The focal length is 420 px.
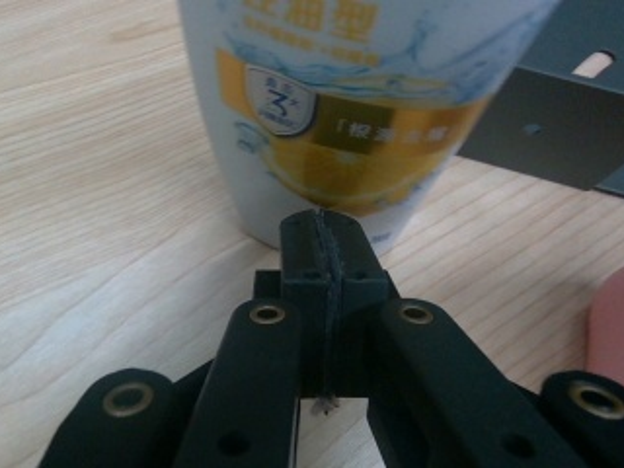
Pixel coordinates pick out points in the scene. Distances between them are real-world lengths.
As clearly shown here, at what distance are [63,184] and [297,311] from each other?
102 mm

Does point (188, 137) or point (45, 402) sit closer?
point (45, 402)

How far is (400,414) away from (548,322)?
0.083 metres

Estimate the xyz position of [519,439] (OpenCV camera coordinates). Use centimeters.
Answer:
(2.4, 2.4, 5.1)

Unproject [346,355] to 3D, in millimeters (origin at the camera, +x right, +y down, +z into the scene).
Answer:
(6, 24, 83)

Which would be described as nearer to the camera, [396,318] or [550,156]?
[396,318]

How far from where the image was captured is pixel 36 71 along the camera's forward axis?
151 millimetres

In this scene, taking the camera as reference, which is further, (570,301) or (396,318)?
(570,301)

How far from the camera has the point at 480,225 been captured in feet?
0.476

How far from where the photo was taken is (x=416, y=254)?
0.137 meters

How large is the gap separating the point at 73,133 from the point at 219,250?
0.069 metres

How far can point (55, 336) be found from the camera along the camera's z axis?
111 mm

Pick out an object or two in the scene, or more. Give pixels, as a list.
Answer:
- white bottle [342,100]

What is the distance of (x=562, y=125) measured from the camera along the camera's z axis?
0.135 m

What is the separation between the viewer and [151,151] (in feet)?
0.464

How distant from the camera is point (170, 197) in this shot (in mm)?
134

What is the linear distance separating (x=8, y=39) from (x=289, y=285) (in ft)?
0.539

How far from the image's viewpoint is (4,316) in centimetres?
11.1
